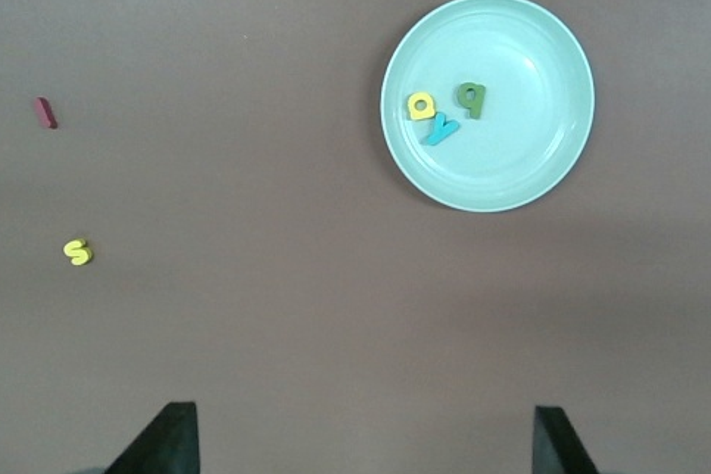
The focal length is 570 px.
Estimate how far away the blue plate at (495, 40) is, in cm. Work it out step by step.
Real span ≈ 19.6 cm
Opposite edges: (381, 103), (593, 103)
Apparent span = 593 - 381 = 212 px
Distance from the camera = focal length * real span / apparent span = 570 * 19.6 / 212 = 52.7 cm
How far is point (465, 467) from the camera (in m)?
0.64
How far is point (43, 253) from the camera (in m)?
0.56
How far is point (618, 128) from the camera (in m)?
0.56
